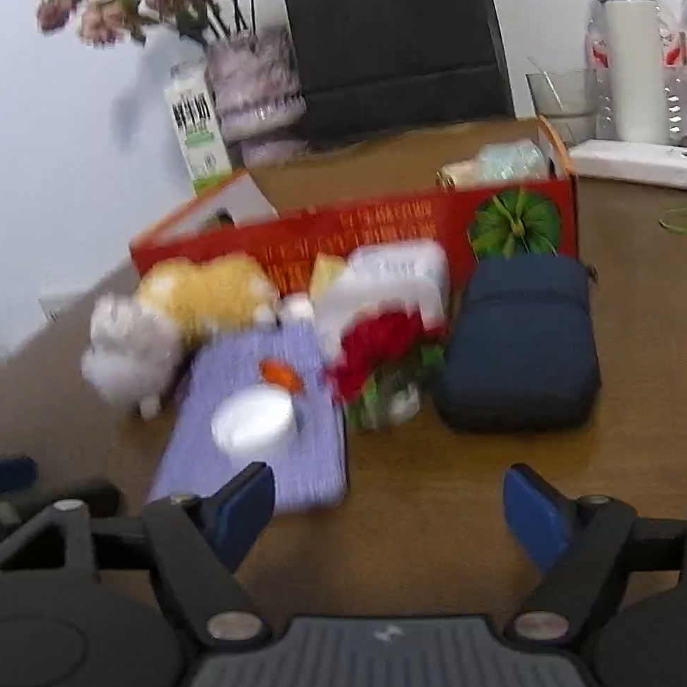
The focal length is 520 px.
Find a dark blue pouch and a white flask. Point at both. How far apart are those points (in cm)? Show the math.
Dark blue pouch: at (520, 341), depth ≈ 22.8 cm
White flask: at (629, 53), depth ≈ 44.9 cm
Gap in the image plane ≈ 36.6 cm
Depth gap = 44.9 − 22.8 = 22.1 cm
Distance = √(gap in the image plane² + depth gap²) = √(36.6² + 22.1²) = 42.8 cm
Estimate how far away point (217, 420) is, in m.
0.246
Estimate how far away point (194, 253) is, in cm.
36.0
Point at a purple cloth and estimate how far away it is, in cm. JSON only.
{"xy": [305, 463], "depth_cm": 22.4}
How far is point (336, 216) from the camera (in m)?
0.324
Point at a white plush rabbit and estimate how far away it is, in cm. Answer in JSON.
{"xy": [130, 352], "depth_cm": 27.8}
